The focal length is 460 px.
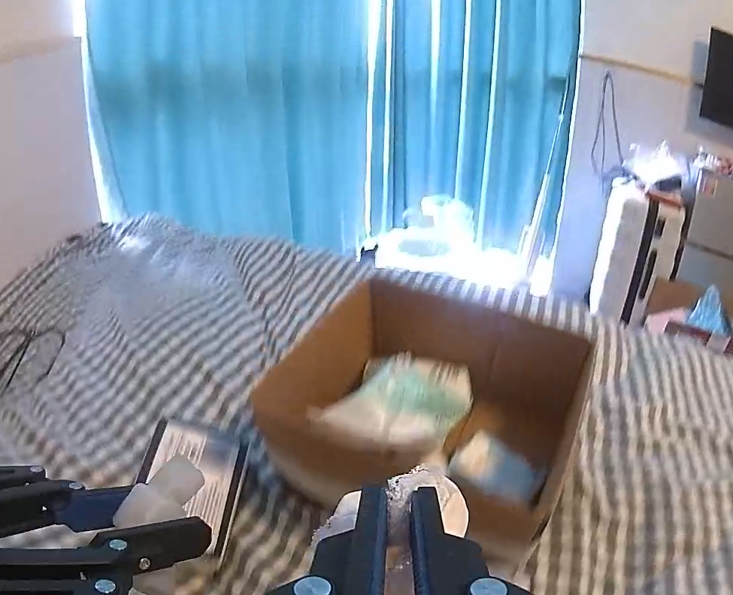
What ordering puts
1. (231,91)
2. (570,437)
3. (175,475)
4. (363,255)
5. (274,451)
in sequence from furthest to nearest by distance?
1. (363,255)
2. (231,91)
3. (274,451)
4. (570,437)
5. (175,475)

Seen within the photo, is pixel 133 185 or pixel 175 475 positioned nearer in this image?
pixel 175 475

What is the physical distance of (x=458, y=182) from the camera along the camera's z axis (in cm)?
226.8

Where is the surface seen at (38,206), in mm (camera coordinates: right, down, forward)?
(-707, -230, 813)

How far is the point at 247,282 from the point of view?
2.212ft

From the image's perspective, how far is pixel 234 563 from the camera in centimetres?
31.1

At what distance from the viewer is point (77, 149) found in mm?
874

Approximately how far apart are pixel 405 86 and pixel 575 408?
2.169 meters

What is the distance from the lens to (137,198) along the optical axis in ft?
3.909

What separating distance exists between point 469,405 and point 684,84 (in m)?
1.962

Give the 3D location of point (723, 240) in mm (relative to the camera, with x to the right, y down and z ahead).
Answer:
(1329, -282, 1371)

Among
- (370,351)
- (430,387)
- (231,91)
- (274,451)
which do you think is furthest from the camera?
(231,91)

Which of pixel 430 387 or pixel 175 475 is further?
pixel 430 387

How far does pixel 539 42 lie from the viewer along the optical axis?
1.817 metres

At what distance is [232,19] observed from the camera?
4.112 ft

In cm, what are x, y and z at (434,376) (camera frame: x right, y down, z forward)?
(6.4, 7.4, 42.7)

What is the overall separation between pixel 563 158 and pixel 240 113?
1.425 metres

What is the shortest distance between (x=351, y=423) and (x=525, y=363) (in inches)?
6.90

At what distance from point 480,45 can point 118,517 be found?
228.7 cm

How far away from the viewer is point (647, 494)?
0.330m

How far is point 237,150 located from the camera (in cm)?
145.7

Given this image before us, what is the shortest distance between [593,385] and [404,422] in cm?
26.3
